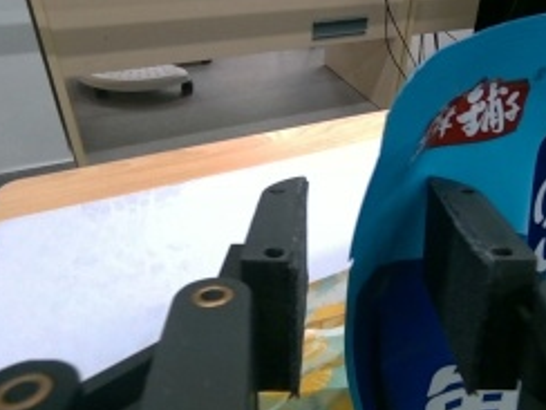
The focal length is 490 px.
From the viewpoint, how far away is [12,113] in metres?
1.37

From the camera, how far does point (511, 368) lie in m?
0.07

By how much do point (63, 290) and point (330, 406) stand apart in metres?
0.24

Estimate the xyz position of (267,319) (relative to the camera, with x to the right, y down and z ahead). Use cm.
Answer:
(-0.1, 1.8, 7.9)

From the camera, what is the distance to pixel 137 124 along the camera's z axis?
5.991 feet

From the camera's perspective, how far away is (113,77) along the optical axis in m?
1.90

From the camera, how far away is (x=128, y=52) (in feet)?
4.67

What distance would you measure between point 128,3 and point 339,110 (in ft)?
2.92

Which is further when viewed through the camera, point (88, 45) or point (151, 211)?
point (88, 45)

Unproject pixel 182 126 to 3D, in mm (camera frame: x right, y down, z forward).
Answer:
(-326, -288, 1810)

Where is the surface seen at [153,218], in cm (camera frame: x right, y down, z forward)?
(-10.5, 1.2, 44.6)

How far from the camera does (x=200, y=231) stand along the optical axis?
43.1 centimetres

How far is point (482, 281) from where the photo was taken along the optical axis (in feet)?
0.23

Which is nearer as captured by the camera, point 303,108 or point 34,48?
point 34,48

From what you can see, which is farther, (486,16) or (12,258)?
(486,16)

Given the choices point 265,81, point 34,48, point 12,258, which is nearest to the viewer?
point 12,258

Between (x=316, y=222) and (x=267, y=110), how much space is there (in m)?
1.52

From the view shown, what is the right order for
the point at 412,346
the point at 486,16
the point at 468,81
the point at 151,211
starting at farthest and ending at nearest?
the point at 486,16 > the point at 151,211 > the point at 412,346 > the point at 468,81

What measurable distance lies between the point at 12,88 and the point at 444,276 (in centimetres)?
146.8

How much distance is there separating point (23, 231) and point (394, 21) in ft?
5.06

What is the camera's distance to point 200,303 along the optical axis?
0.229 feet

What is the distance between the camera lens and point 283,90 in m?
2.07

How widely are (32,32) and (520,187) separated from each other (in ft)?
4.59
